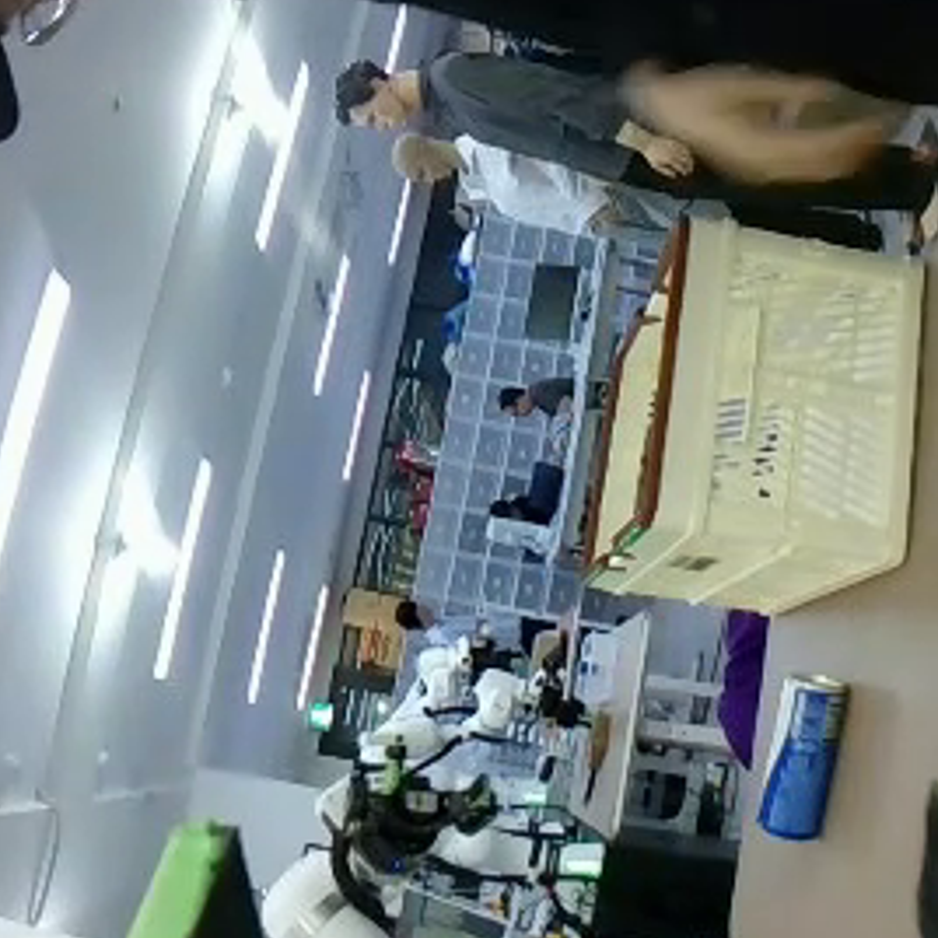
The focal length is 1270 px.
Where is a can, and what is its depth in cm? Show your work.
Location: (806, 761)
Opposite edges: (787, 837), (819, 675)
Span in pixels = sqrt((819 - 787)^2 + (837 - 675)^2) = 165 px
True span: about 12.9 cm
Depth = focal length * true span / span in pixels = 1270 * 12.9 / 165 = 99.3 cm
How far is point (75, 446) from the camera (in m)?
3.455
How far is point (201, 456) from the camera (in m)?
4.577
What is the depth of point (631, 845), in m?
2.767
